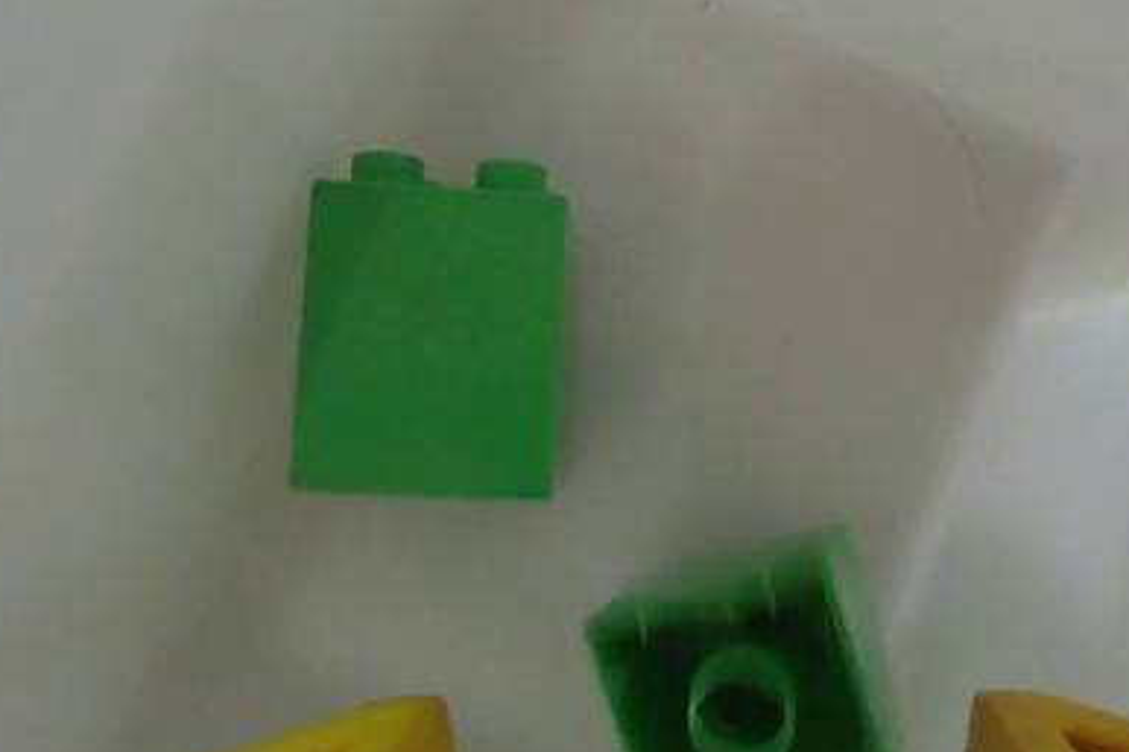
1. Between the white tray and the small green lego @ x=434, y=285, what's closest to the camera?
the small green lego
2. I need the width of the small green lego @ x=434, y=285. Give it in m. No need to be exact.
0.03 metres
